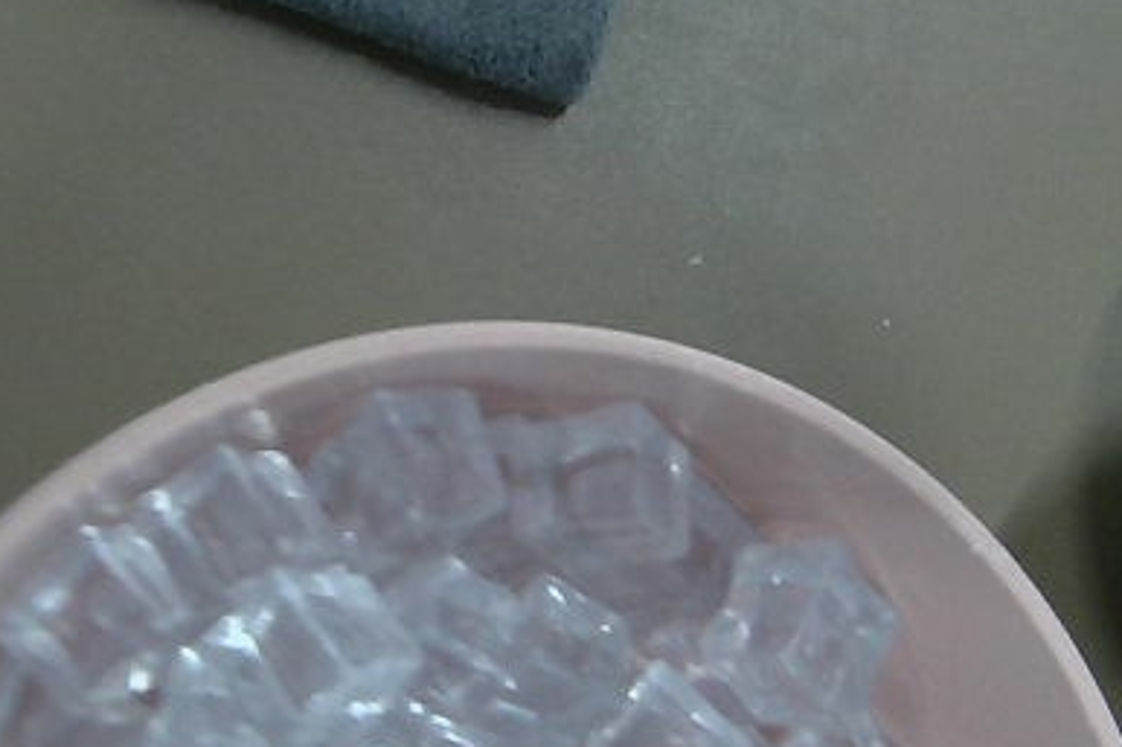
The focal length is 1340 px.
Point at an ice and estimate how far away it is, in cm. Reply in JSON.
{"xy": [408, 481], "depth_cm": 21.5}
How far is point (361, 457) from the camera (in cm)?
21.3
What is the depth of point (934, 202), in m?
0.309
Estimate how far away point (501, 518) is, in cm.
22.0
